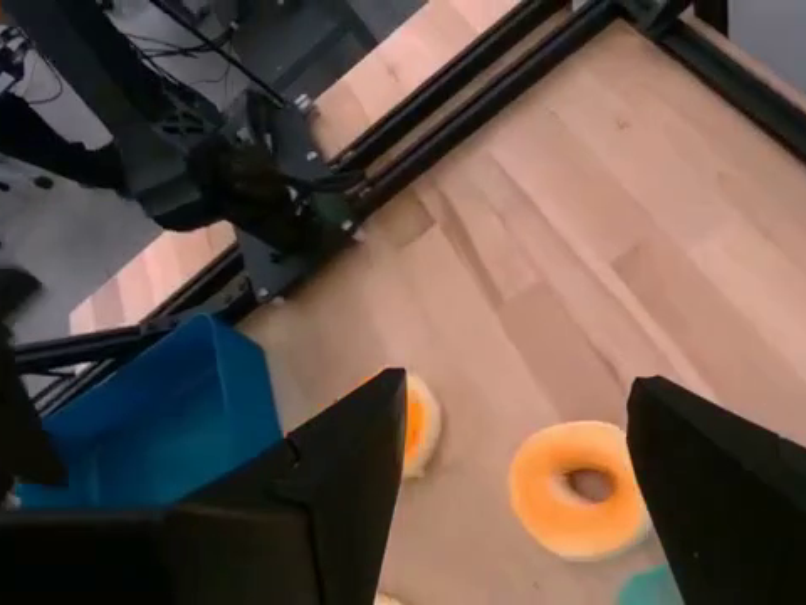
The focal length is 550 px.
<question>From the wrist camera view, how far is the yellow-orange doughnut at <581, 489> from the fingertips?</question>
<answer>approx 27.3 cm</answer>
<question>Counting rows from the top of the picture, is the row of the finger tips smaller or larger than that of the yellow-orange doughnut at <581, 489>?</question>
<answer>smaller</answer>
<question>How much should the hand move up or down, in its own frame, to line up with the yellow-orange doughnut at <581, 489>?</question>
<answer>18.3 cm down</answer>
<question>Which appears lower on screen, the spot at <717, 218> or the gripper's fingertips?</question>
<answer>the gripper's fingertips</answer>
